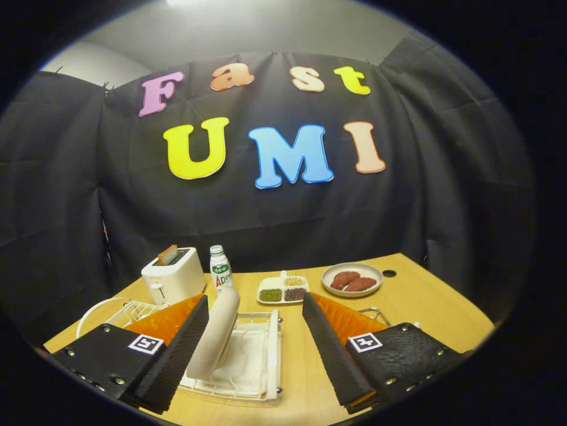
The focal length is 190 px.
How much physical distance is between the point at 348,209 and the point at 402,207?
323 mm

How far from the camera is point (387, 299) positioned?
37.4 centimetres

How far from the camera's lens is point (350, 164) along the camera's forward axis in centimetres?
84.2

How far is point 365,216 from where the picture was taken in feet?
2.791

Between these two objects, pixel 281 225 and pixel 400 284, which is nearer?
pixel 400 284

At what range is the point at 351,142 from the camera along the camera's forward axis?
2.751 ft

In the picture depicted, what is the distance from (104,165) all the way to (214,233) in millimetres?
756

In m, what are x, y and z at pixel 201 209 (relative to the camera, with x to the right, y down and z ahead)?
(-0.346, -0.021, 0.771)

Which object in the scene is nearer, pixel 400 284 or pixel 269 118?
pixel 400 284

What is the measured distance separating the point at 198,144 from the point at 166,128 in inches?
8.35

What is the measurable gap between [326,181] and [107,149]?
3.826ft

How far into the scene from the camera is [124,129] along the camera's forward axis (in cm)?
67.3

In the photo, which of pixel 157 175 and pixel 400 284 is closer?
pixel 400 284

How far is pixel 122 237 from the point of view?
713mm

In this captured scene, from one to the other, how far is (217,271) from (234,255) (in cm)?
35.7

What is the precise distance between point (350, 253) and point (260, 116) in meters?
0.832

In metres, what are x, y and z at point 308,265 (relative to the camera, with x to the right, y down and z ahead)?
(0.115, 0.267, 0.837)

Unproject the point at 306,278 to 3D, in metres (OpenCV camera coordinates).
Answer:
(0.075, 0.226, 0.551)

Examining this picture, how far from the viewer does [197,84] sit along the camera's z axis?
2.411 feet

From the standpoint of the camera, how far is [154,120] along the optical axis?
70.1cm

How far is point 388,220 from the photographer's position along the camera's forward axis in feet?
2.829
